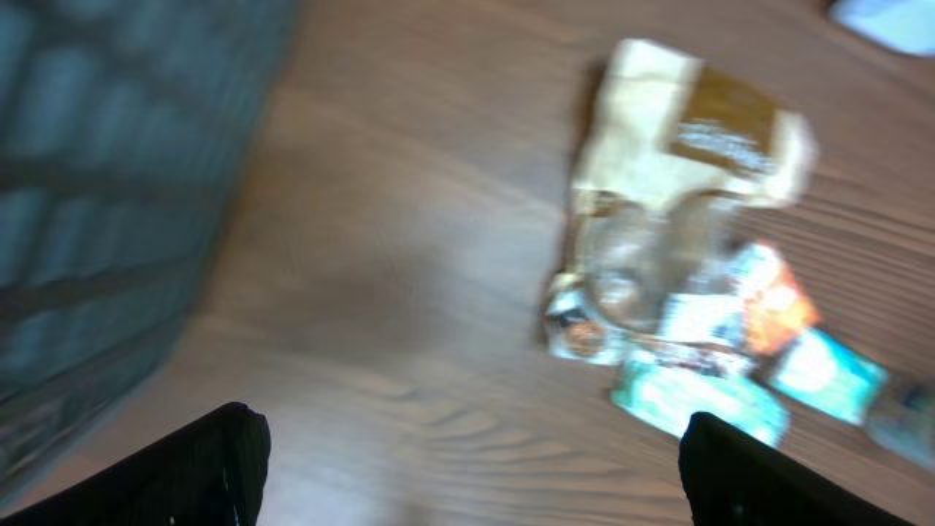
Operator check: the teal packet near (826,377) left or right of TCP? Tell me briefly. That's right.
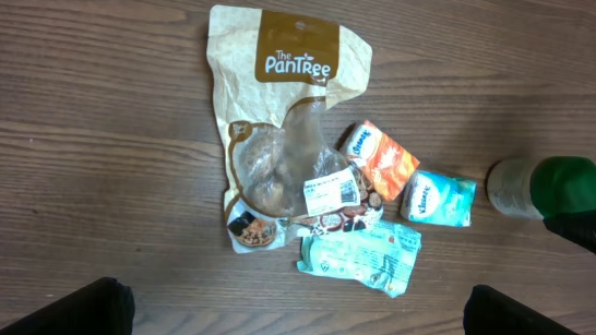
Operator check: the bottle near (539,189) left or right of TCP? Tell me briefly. That's right.
